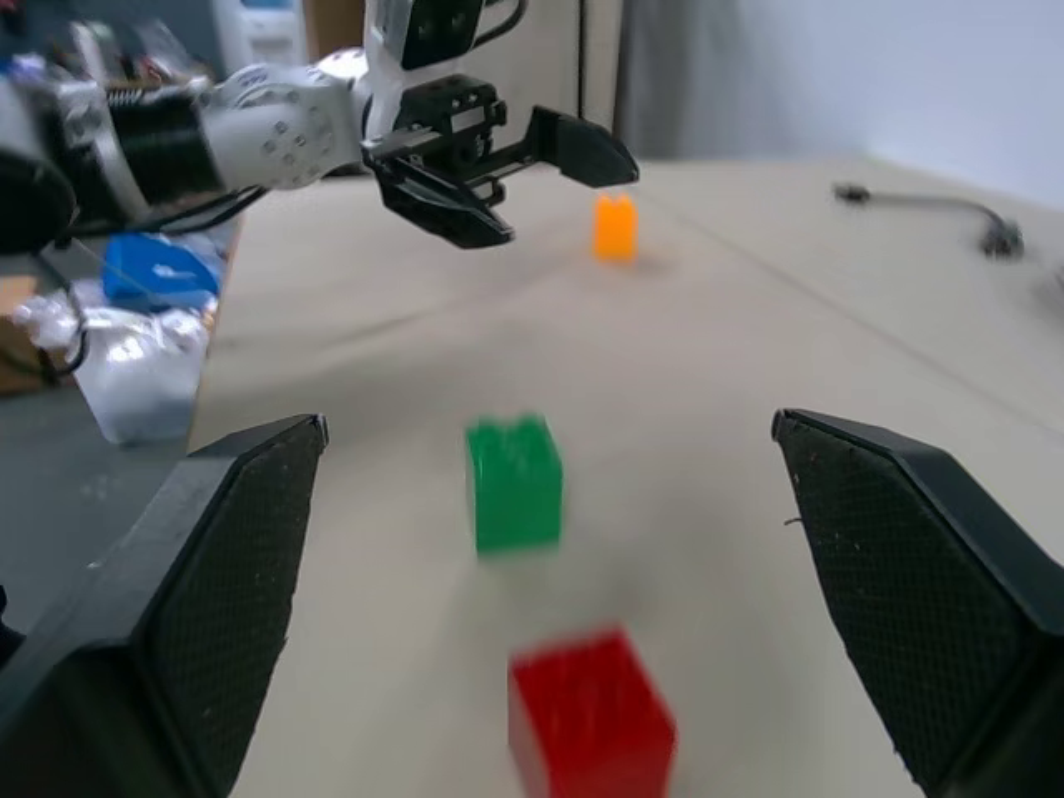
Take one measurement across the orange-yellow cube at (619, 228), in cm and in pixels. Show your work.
True span ≈ 3.5 cm
Endpoints: (592, 228), (637, 228)
Span in the image = 637 − 592 = 45 px
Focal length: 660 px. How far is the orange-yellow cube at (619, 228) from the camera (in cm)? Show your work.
Distance from the camera = focal length × true span / span in the image = 660 × 3.5 / 45 = 51.3 cm
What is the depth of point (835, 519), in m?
0.086
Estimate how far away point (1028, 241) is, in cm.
57.5
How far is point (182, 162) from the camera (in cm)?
32.4
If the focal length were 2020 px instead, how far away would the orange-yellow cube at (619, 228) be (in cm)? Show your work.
Distance from the camera = focal length × true span / span in the image = 2020 × 3.5 / 45 = 157.1 cm
